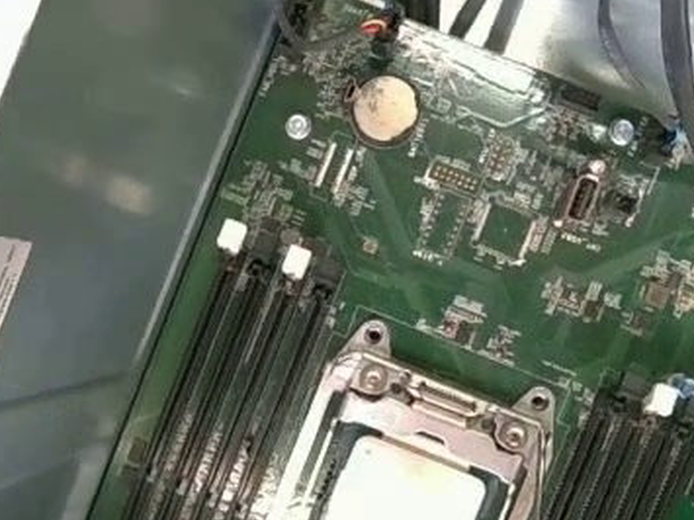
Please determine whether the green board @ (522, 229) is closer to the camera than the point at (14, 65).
No.
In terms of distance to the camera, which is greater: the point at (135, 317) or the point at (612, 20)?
The point at (612, 20).
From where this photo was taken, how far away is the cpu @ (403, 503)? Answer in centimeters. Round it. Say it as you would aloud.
Twenty-three centimetres.
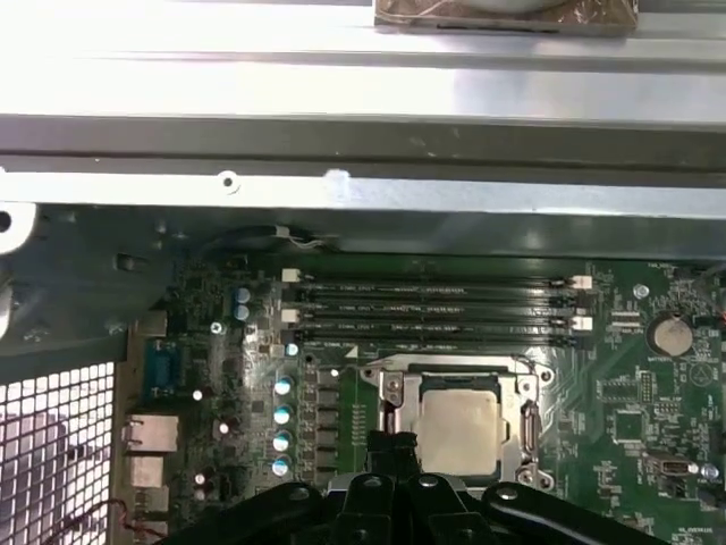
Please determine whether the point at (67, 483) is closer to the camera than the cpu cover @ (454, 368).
Yes.
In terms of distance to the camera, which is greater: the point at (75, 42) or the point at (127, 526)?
The point at (75, 42).
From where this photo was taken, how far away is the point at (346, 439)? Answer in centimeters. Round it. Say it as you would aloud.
Twenty-four centimetres.
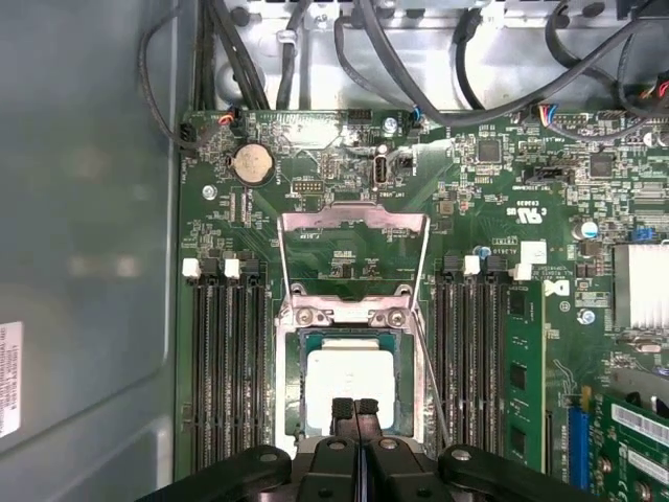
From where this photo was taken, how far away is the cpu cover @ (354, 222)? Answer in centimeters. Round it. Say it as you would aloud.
Twenty-two centimetres.
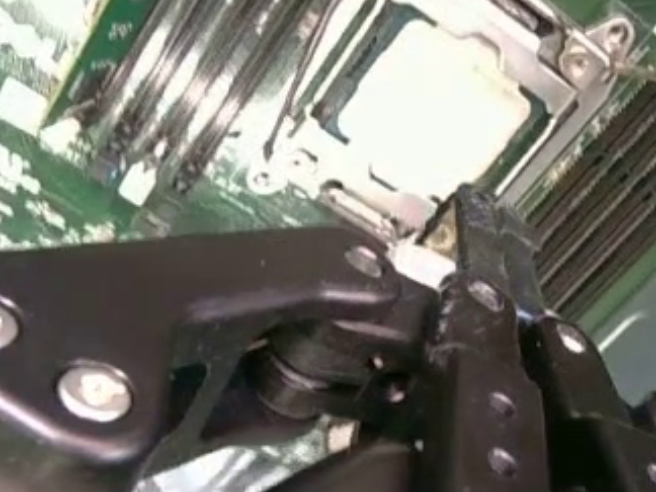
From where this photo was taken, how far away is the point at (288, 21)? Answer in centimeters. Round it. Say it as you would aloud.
Twenty-two centimetres.
